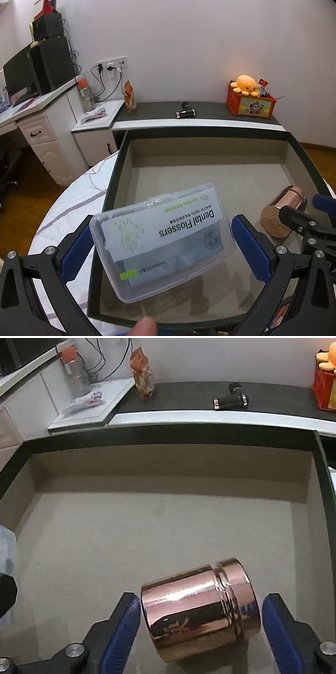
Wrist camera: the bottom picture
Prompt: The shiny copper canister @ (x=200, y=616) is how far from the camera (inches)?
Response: 4.3

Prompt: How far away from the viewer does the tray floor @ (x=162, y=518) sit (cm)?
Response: 21.2

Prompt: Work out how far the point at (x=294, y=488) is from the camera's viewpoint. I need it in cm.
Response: 19.9

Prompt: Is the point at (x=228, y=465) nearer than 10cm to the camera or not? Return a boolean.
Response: false

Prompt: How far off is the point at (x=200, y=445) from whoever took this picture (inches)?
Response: 8.2

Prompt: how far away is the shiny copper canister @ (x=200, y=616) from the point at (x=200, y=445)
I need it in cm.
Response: 13.8

